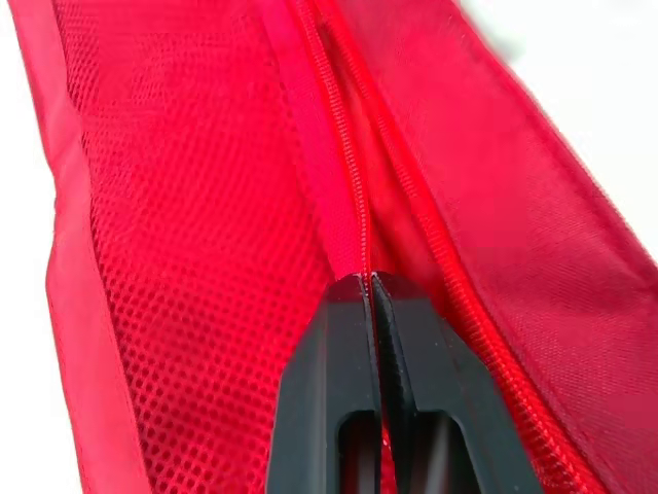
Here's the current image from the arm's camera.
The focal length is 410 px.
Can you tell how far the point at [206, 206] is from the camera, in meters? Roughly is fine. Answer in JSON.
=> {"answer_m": 0.12}
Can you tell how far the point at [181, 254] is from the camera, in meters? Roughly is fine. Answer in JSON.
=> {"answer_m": 0.12}
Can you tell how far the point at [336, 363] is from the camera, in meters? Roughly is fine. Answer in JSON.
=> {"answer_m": 0.06}
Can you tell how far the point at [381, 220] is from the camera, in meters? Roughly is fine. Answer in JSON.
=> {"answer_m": 0.11}
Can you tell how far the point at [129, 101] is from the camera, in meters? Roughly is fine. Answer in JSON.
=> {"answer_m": 0.14}
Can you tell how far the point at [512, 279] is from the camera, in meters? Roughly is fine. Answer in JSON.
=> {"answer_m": 0.10}
